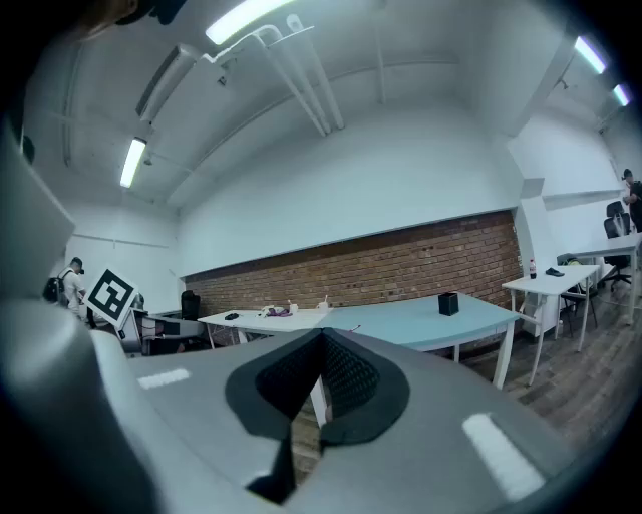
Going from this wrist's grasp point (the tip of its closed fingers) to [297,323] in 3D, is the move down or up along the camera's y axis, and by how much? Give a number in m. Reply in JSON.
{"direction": "down", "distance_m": 0.479}

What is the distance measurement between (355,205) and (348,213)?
0.325ft

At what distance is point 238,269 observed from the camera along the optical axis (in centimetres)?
200.3

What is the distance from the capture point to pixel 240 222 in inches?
73.70

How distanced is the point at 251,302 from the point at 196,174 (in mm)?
2410

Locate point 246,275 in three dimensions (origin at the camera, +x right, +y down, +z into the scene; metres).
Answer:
(-1.072, 0.271, 1.939)

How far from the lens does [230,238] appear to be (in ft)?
6.337

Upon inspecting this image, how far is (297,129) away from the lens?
1652 millimetres

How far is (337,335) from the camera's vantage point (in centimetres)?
9.5

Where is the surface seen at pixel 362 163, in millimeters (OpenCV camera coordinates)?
(378, -918, 1345)

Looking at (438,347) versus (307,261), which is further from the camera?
(307,261)

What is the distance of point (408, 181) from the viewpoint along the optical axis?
118.7 cm

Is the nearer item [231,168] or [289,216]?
[289,216]

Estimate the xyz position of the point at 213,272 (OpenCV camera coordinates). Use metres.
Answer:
(-1.896, 0.285, 2.245)

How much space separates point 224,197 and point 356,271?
2.265 meters

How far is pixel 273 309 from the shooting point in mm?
1463

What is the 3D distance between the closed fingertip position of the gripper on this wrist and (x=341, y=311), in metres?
1.288

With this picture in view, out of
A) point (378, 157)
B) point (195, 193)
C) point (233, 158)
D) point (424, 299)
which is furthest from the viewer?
point (195, 193)

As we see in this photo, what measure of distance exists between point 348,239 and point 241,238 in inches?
54.95

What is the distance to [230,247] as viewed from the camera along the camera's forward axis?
1918 millimetres

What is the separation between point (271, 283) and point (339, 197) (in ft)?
4.129

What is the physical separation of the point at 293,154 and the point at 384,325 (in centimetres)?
199.3

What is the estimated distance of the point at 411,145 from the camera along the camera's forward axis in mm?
1177

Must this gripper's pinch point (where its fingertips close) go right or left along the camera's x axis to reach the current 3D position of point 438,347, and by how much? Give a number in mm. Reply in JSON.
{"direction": "right", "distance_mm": 515}

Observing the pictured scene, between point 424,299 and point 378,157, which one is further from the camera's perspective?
point 378,157

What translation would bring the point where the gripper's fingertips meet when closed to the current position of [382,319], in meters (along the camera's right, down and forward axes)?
(0.387, 0.364, 0.807)

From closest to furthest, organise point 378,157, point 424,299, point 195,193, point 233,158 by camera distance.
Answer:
1. point 424,299
2. point 378,157
3. point 233,158
4. point 195,193
